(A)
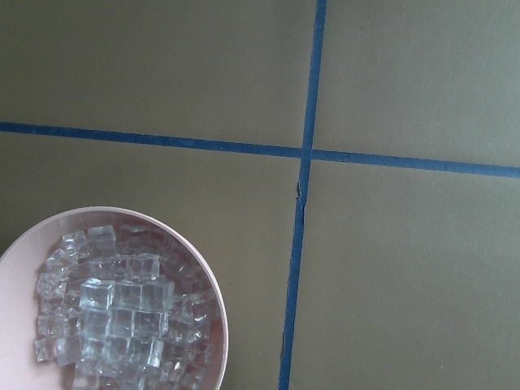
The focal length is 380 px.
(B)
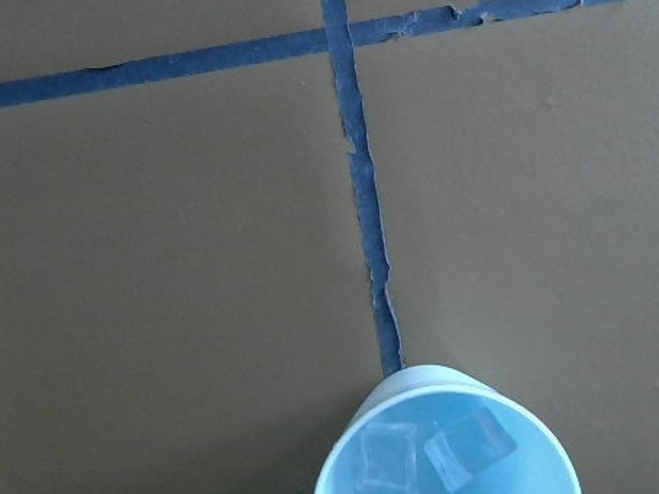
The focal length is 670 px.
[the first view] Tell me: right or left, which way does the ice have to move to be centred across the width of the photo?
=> Right
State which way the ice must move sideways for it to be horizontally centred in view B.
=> Left
